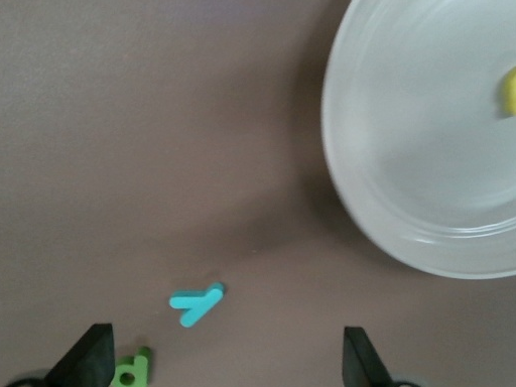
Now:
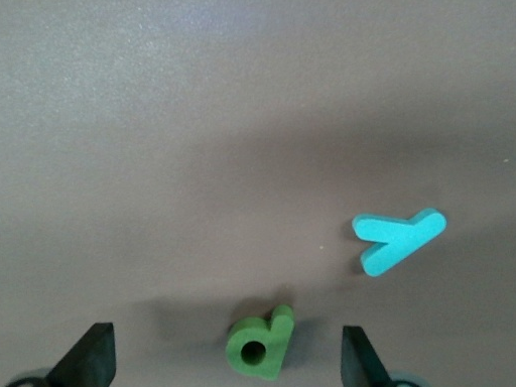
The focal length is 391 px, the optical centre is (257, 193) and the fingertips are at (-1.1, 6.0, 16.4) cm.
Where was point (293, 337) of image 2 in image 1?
[152, 364]
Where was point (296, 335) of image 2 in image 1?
[154, 362]
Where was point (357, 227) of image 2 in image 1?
[171, 302]
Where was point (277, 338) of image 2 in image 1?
[139, 369]
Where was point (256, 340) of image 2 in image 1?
[127, 371]
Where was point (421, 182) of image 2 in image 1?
[206, 270]
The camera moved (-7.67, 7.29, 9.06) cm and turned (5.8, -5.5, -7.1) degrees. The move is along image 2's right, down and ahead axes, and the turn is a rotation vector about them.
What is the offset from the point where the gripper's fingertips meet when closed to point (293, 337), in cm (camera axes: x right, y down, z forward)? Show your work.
Same point in image 1: (152, 364)
Lens distortion: small
With the camera's turn undone = (152, 364) rotated by (-5.8, 5.5, 7.1) degrees = (164, 396)
Disparity in x = 164 - 293 = -129 px
Pixels from centre = 164 - 257 = -93 px
Depth = (focal length × move right - pixels from centre × move ahead) / disparity = (391 × (-7.67) - (-93) × 9.06) / (-129) = (-2998.97 - (-842.58)) / (-129) = -2156.39 / (-129) = 16.7 cm
Right of the camera = (x - centre x) × depth / focal length = (293 - 257) × 16.7 / 391 = 1.5 cm
Down from the camera = (y - centre y) × depth / focal length = (337 - 193) × 16.7 / 391 = 6.2 cm
Offset = (right, down, depth) - fingertips = (1.5, 6.2, 16.7) - (-1.1, 6.0, 16.4) = (2.6, 0.2, 0.3) cm
Between the fingers? maybe
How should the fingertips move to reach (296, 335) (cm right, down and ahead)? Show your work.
Same point in image 1: (154, 362)
Lens distortion: small
With the camera's turn undone = (154, 362) rotated by (-5.8, 5.5, 7.1) degrees = (166, 394)
Disparity in x = 166 - 296 = -130 px
Pixels from centre = 166 - 257 = -91 px
Depth = (focal length × move right - pixels from centre × move ahead) / disparity = (391 × (-7.67) - (-91) × 9.06) / (-130) = (-2998.97 - (-824.46)) / (-130) = -2174.51 / (-130) = 16.7 cm
Right of the camera = (x - centre x) × depth / focal length = (296 - 257) × 16.7 / 391 = 1.7 cm
Down from the camera = (y - centre y) × depth / focal length = (335 - 193) × 16.7 / 391 = 6.1 cm
Offset = (right, down, depth) - fingertips = (1.7, 6.1, 16.7) - (-1.1, 6.0, 16.4) = (2.8, 0.1, 0.3) cm
Between the fingers? maybe
